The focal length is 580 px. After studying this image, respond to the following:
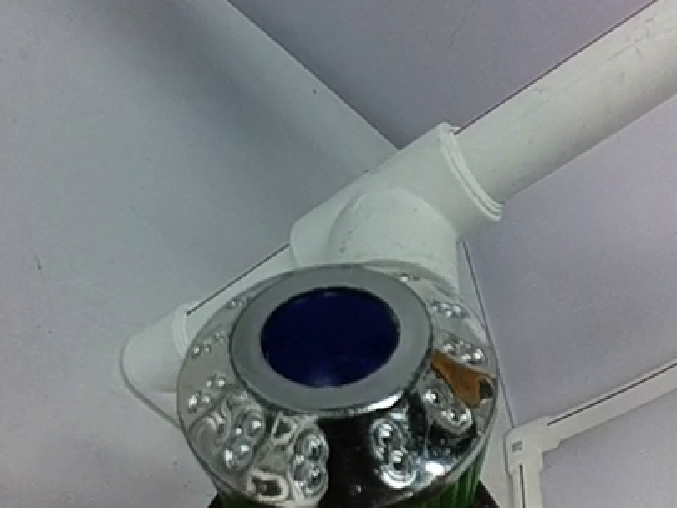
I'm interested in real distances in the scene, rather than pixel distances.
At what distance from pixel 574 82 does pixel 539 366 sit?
0.547 metres

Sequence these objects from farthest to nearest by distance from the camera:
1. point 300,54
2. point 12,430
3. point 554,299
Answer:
point 554,299 → point 300,54 → point 12,430

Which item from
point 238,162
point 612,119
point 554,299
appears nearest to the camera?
point 612,119

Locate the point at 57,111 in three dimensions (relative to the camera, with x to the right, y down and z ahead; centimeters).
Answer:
(-15.1, -7.4, 27.7)

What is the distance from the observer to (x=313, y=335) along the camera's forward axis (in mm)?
71

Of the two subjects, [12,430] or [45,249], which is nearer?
[12,430]

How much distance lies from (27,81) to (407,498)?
29.5cm

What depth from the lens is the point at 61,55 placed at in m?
0.294

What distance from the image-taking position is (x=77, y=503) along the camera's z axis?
197mm

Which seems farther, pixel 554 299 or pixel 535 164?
pixel 554 299

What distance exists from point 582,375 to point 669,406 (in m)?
0.107

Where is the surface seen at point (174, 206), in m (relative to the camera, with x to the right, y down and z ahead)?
(-0.095, -0.027, 0.325)

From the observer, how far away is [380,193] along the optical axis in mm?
163

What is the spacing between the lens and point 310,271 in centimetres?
7.3

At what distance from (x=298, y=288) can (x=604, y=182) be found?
27.23 inches

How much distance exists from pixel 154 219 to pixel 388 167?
18.2 centimetres

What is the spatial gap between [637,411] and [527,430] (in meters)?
0.129

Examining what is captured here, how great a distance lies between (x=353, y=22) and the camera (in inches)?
22.03

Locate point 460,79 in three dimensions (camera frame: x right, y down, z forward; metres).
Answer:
(0.141, -0.199, 0.630)

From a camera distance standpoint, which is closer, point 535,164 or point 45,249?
point 535,164

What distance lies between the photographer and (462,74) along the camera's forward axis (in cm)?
62.5

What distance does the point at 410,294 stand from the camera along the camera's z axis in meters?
0.071

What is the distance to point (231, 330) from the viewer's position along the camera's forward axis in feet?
0.228
